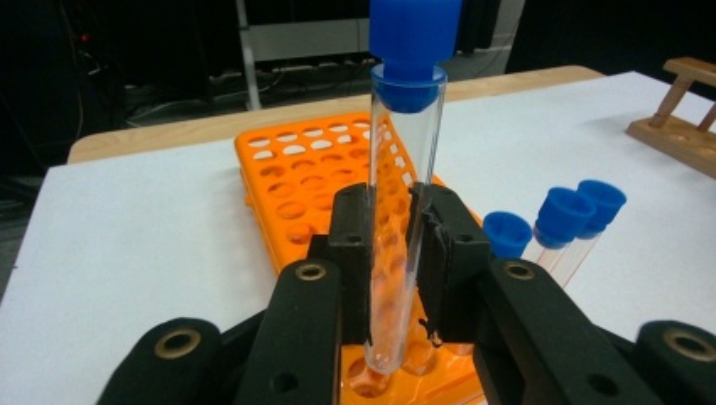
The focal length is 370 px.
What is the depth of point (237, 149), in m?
0.283
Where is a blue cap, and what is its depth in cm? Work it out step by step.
Pixel: (607, 198)
Edge pixels: (602, 183), (602, 230)
Size in the image = 230 − 183 = 47 px
Real size ≈ 1.8 cm
Depth = focal length × real size / size in the image = 370 × 1.8 / 47 = 14.2 cm
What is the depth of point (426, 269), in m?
0.086
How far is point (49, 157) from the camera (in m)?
1.147
